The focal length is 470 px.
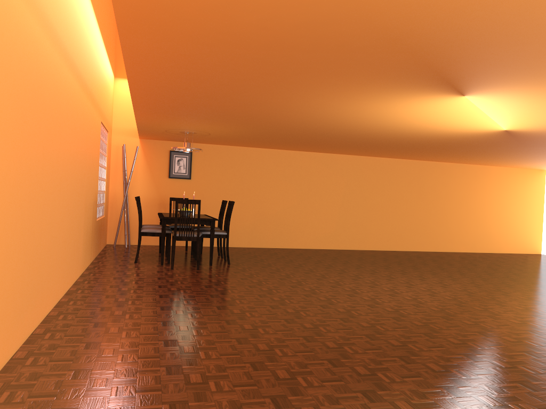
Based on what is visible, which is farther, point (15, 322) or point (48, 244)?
point (48, 244)

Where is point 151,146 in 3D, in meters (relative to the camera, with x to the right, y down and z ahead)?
(-1.97, -0.95, 7.66)

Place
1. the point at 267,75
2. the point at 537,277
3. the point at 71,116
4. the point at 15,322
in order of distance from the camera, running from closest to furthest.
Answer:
the point at 15,322
the point at 267,75
the point at 71,116
the point at 537,277

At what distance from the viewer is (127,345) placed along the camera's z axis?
2.61 m

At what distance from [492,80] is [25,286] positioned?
3.14 metres

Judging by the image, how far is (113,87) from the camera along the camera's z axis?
7.46 m

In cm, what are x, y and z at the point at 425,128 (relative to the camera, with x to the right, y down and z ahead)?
(169, -84, 523)

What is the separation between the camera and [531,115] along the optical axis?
13.9ft

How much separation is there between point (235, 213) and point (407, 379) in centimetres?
591

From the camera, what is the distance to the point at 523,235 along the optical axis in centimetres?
952

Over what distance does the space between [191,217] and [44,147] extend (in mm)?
3118

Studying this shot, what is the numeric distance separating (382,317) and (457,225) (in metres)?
6.23

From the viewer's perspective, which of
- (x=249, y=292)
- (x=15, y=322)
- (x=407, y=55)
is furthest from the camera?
(x=249, y=292)

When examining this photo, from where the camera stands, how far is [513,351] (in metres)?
2.87

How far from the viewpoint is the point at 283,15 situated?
2215mm

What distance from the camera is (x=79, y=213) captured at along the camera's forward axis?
14.5 feet

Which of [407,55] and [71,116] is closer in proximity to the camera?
[407,55]

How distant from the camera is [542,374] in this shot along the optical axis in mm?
2478

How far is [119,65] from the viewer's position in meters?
7.51

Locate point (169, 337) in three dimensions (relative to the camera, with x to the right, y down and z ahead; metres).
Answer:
(-0.61, 0.79, 2.80)

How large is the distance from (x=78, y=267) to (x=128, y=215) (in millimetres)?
2920

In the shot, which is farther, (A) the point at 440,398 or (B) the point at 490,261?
(B) the point at 490,261

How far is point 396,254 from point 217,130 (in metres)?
3.88
